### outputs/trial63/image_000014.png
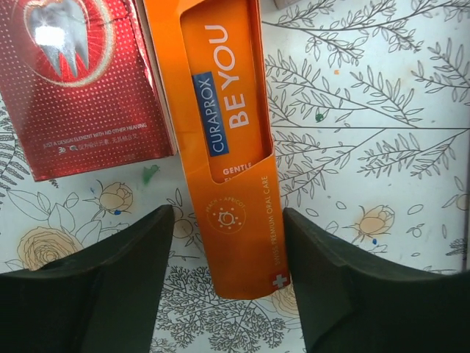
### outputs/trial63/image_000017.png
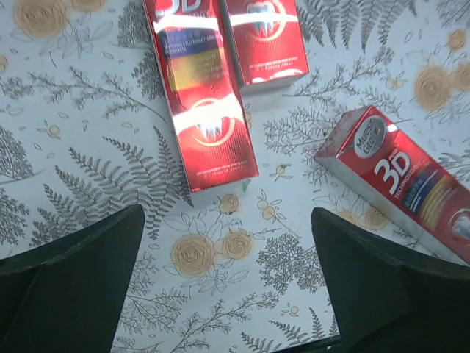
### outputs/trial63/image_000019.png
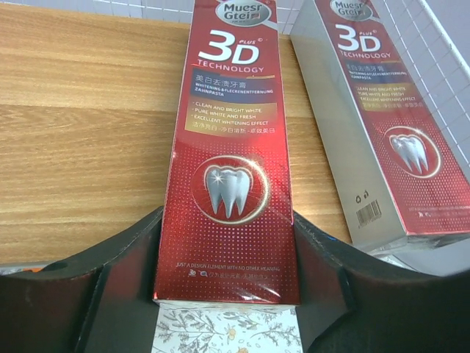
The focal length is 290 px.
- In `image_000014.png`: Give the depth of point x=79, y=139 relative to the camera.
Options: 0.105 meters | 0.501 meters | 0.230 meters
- 0.105 meters
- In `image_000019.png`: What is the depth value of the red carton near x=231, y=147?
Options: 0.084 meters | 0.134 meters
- 0.134 meters
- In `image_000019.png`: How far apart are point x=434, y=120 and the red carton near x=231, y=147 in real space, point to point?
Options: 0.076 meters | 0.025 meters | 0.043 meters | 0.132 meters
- 0.132 meters
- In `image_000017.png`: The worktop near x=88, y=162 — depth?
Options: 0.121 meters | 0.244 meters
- 0.244 meters
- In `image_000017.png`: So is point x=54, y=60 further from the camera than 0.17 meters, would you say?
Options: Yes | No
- Yes
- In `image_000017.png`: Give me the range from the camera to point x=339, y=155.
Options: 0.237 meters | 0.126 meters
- 0.237 meters
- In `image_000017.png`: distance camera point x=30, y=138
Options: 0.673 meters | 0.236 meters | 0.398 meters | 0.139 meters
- 0.236 meters
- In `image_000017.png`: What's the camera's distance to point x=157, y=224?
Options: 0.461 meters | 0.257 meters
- 0.257 meters
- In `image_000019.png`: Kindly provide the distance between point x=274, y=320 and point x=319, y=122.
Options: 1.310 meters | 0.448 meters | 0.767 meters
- 0.448 meters
